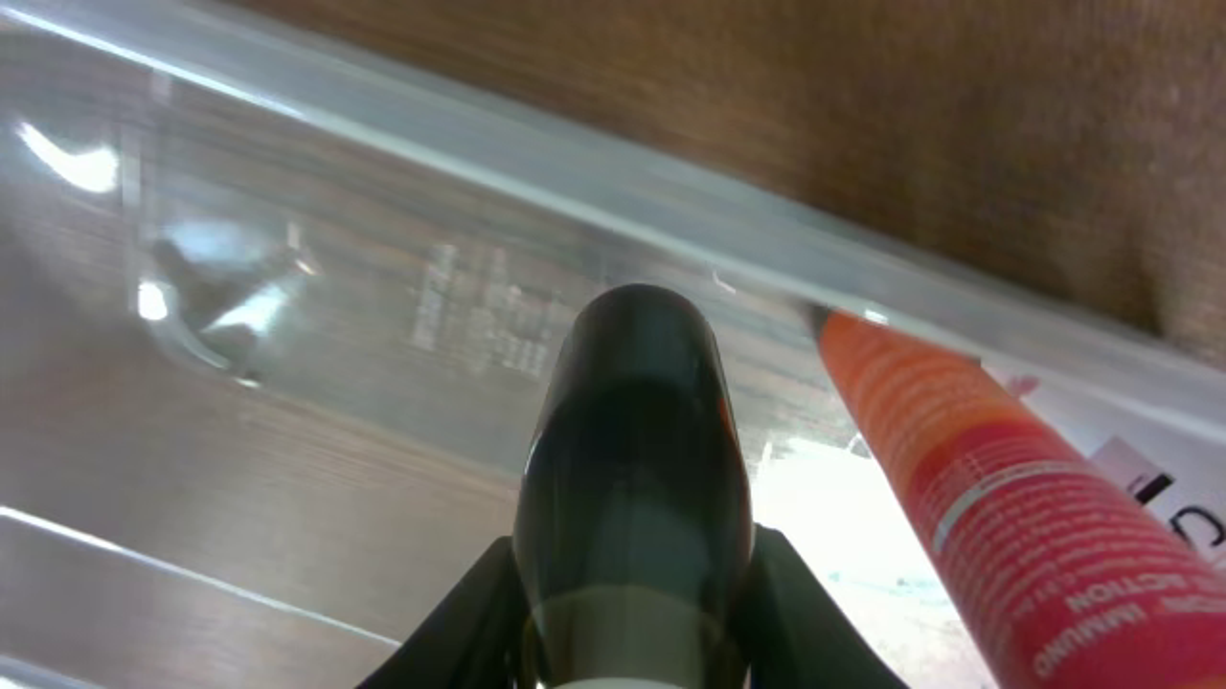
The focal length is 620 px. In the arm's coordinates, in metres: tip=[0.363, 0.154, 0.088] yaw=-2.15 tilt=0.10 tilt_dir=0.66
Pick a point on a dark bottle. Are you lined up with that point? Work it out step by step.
Dark bottle: at (633, 519)
Spot straight below the gripper: (639, 334)
Offset right in the picture ≈ 0.005 m
Offset up in the picture ≈ 0.019 m, ignoring height (the point only appears below the landing spot because of the viewpoint)
Picture right, in the arm's axes = (cos(yaw), sin(yaw)) = (cos(-2.15), sin(-2.15)) = (-0.547, -0.837)
Picture up, in the arm's axes = (-sin(yaw), cos(yaw)) = (0.837, -0.547)
Move = offset right · picture right + offset up · picture up = 0.005 · (-0.547, -0.837) + 0.019 · (0.837, -0.547) = (0.013, -0.015) m
Target = tip + move = (0.363, 0.154) + (0.013, -0.015) = (0.376, 0.139) m
Length of the move = √(0.013² + (-0.015)²) = 0.01985 m
Lined up (within 0.02 m)? 0.01985 < 0.02, so yes
